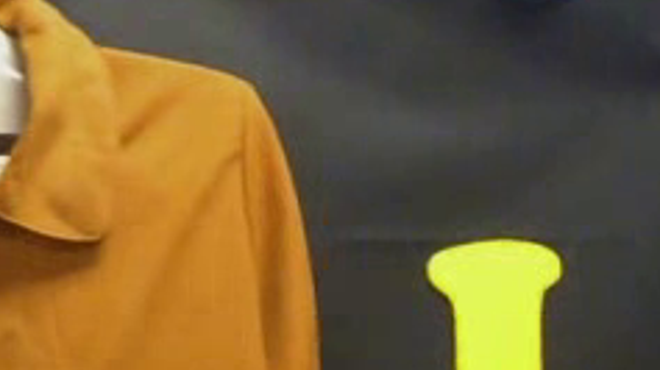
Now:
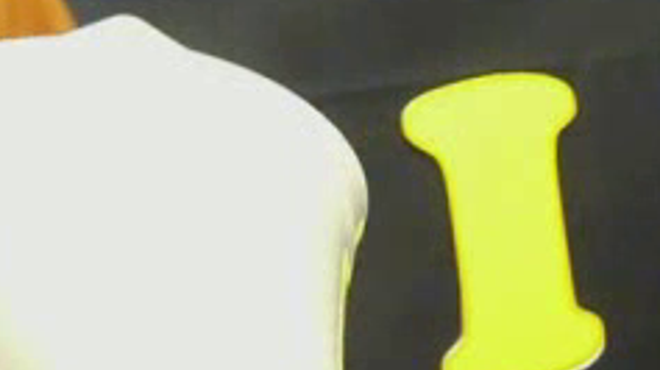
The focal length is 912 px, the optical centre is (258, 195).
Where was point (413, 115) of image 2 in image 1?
[436, 264]
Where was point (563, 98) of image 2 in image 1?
[553, 264]
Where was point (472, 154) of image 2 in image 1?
[477, 298]
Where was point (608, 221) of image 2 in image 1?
[577, 363]
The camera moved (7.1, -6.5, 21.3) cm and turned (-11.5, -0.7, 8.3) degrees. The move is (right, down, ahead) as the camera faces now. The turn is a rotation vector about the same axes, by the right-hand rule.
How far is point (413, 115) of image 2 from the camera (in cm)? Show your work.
Same point in image 1: (436, 264)
Lens distortion: too large to triangulate
Depth by eye ≈ 77.2 cm
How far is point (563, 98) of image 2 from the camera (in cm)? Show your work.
Same point in image 1: (553, 264)
Lens distortion: too large to triangulate
Depth by eye ≈ 80.7 cm
